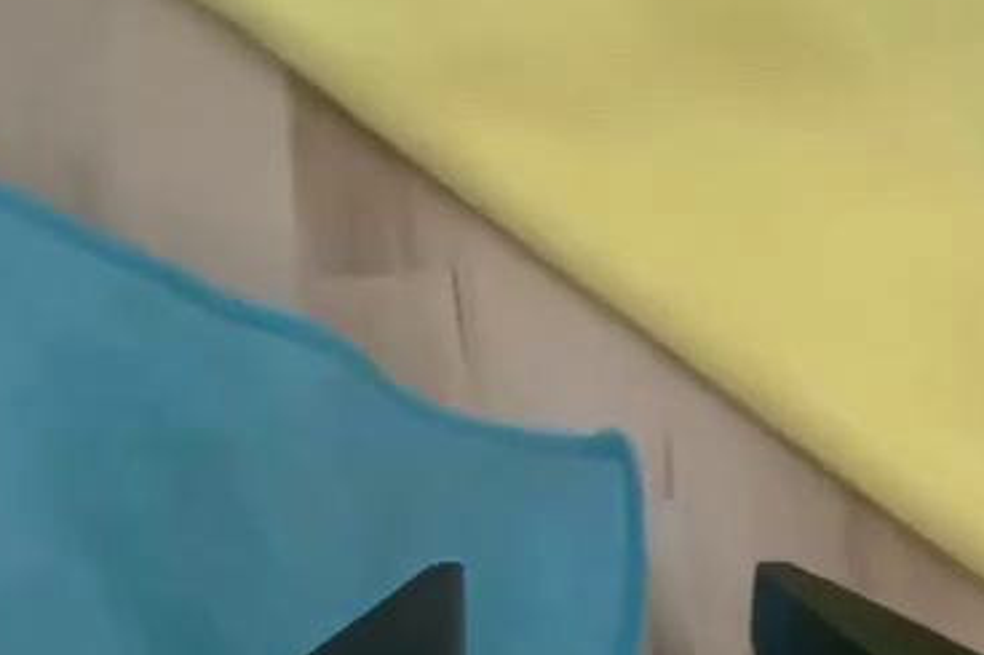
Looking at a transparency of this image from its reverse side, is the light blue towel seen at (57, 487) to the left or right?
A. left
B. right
B
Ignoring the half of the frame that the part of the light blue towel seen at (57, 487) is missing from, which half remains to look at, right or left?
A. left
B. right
A
